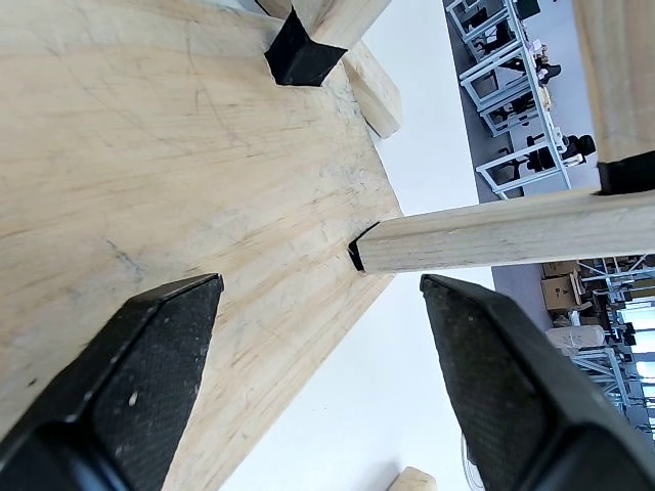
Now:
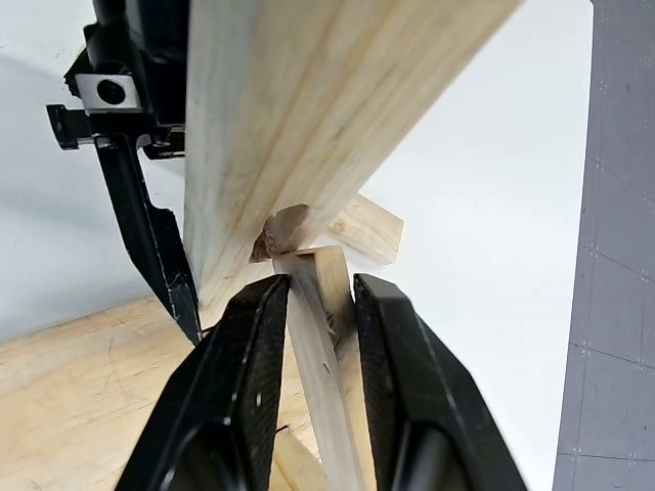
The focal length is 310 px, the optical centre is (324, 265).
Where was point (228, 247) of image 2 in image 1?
moved
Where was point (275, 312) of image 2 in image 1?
on the gripper
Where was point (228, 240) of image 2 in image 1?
moved
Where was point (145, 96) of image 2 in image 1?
moved
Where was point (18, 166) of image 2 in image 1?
out of view
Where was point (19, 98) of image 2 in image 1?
out of view
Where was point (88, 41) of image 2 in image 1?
out of view
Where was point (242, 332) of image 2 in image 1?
on the gripper
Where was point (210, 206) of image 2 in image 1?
moved
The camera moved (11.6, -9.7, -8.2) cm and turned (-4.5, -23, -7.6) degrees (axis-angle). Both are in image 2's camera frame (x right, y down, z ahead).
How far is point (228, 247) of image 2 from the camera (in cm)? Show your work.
In image 1: it moved, so can't triangulate
Depth: about 7.7 cm
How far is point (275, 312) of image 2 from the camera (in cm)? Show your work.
In image 1: it moves with the camera, so can't triangulate
Depth: about 8.8 cm
